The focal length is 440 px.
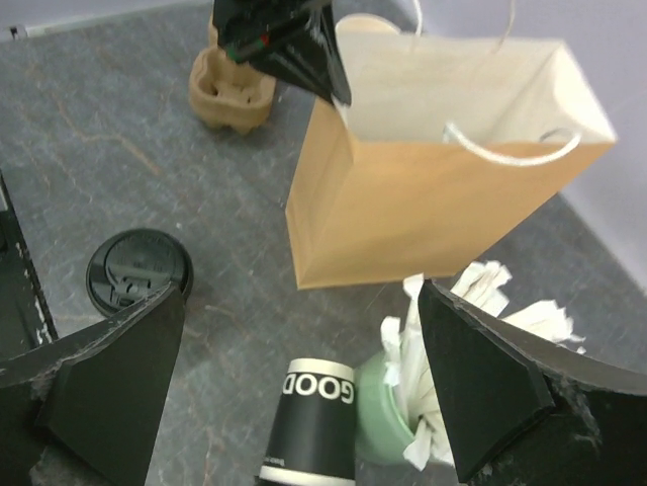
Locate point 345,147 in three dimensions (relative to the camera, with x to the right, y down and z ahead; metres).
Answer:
(0.015, -0.069, 0.317)

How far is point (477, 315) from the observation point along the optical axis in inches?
4.49

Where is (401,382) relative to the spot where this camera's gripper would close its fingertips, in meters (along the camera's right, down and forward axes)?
(0.064, 0.083, 0.168)

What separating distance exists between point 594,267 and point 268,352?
48.4 cm

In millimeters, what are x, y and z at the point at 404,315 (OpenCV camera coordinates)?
(98, 88, 537)

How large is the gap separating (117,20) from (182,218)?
365 mm

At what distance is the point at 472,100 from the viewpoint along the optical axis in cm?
40.0

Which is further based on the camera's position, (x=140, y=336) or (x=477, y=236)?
(x=477, y=236)

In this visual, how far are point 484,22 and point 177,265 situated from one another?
64.8 centimetres

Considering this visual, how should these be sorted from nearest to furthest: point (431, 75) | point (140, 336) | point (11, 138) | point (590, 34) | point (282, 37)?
1. point (140, 336)
2. point (282, 37)
3. point (431, 75)
4. point (11, 138)
5. point (590, 34)

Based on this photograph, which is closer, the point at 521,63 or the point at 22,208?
the point at 521,63

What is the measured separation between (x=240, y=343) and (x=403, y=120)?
0.29 metres

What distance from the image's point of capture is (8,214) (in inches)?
18.98

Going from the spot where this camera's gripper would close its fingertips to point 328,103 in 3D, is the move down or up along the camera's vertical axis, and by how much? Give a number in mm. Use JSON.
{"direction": "up", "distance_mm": 126}

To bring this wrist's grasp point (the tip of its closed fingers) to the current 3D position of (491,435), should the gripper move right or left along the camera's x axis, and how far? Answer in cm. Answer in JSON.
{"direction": "right", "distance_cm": 4.4}

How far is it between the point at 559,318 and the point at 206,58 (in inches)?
19.52

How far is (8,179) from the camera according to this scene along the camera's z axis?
503mm

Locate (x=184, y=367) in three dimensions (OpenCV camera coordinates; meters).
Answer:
(-0.147, 0.131, 0.453)

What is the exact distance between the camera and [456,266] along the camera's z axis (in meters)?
0.55

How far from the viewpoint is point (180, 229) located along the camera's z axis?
0.52m

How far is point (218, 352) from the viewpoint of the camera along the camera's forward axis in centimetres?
46.8

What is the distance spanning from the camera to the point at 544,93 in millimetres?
381

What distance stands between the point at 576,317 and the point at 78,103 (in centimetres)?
72.6

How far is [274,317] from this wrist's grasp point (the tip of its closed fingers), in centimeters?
36.1

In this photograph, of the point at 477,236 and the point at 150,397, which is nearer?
the point at 150,397

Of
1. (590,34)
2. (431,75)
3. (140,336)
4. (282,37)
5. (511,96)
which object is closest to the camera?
(140,336)

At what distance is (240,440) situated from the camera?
433 millimetres
